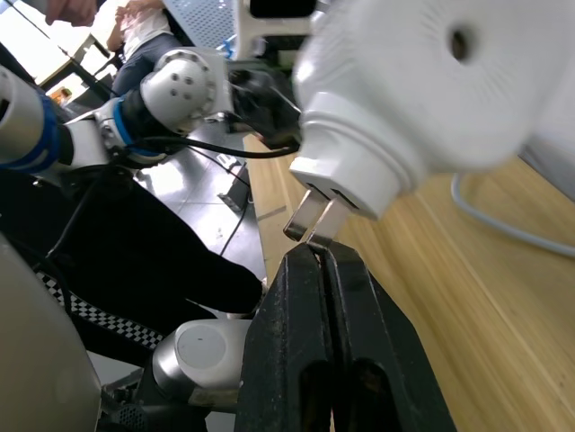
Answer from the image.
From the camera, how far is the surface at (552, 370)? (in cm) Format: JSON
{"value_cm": 21.4}

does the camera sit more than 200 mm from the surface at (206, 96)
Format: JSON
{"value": true}

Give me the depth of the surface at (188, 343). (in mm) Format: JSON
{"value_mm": 387}

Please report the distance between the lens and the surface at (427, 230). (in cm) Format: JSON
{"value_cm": 32.1}

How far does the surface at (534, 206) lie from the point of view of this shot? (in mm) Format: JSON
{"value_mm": 291}

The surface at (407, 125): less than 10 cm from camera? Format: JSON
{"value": true}

